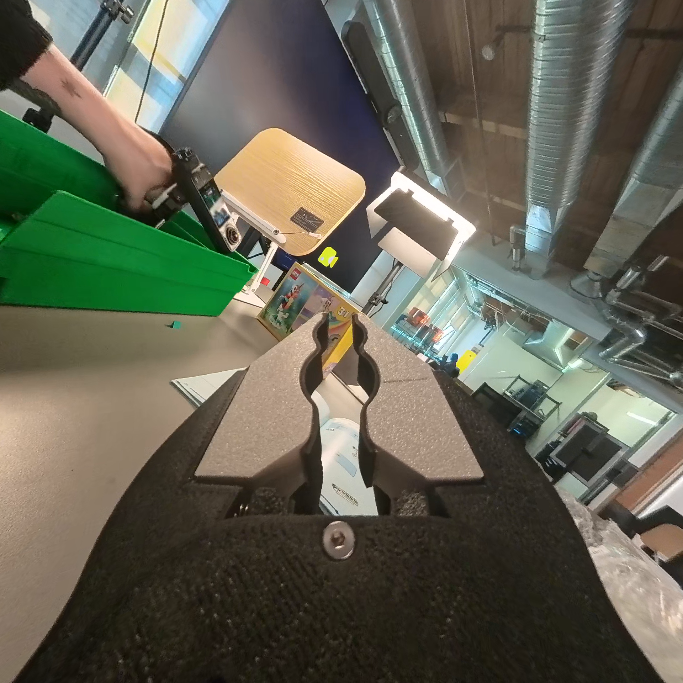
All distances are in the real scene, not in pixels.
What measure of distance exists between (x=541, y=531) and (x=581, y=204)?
15.173ft

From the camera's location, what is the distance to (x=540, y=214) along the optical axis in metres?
3.07

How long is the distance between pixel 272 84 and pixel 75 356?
162.8 centimetres

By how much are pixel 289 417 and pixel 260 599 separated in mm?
40

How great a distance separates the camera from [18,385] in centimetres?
17.5

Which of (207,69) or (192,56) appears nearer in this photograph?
(207,69)

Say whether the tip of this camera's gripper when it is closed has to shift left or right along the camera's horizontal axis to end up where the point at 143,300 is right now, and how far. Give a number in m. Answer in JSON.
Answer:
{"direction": "left", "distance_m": 0.220}

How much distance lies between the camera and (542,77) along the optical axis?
6.013 feet

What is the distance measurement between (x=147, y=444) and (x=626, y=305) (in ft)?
16.88

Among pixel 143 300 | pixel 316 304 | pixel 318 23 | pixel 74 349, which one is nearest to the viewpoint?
pixel 74 349

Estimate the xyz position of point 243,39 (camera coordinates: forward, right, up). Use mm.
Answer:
(1171, -402, 1233)

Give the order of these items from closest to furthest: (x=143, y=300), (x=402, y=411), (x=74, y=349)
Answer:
(x=402, y=411), (x=74, y=349), (x=143, y=300)

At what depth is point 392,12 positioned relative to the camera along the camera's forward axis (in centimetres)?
215.4

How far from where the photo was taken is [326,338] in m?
0.13

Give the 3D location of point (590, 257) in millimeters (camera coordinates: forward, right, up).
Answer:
(3321, 2884, 975)

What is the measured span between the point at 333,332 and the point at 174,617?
0.47 m

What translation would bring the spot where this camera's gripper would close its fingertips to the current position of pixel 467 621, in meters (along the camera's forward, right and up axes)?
(-0.112, 0.019, -0.054)

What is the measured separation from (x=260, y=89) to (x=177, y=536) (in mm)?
1756

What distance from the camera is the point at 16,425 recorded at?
0.511 ft

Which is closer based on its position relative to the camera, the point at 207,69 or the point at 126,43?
the point at 207,69

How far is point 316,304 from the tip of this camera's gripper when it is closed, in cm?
38.4

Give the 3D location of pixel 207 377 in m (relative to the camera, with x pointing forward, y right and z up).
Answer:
(0.305, -0.143, -0.038)

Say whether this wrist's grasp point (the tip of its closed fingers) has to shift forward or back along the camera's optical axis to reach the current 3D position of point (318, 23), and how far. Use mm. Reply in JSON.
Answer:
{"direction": "forward", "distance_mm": 1136}

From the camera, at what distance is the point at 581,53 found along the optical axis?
1.60m

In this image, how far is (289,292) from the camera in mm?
566

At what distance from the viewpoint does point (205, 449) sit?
0.07 meters
